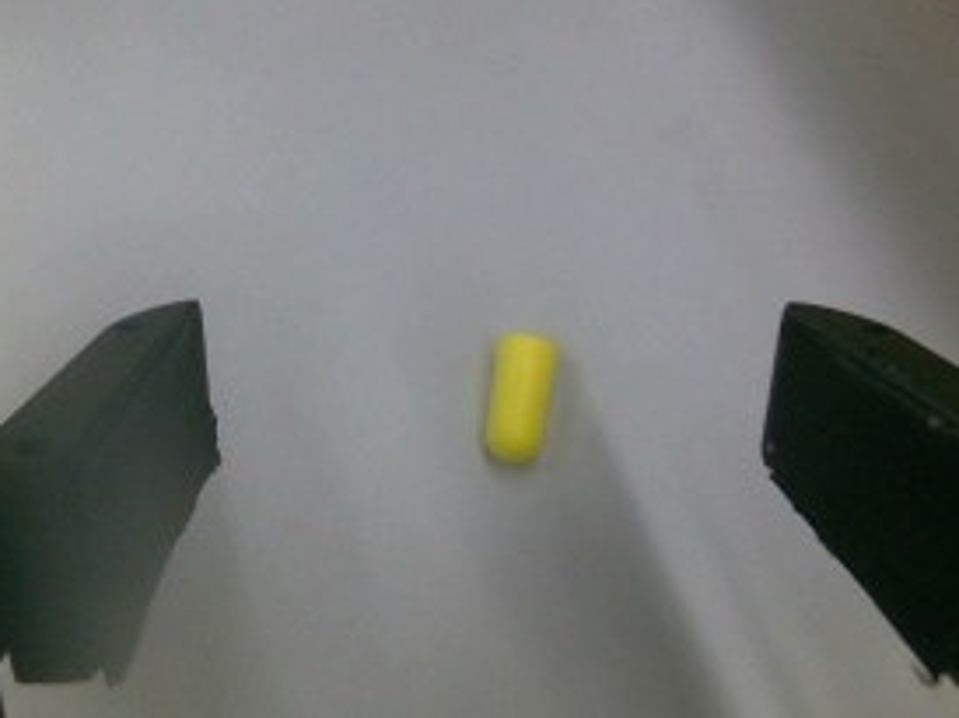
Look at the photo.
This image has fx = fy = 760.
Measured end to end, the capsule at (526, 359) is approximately 0.025 m.
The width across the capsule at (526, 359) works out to 0.011 m.
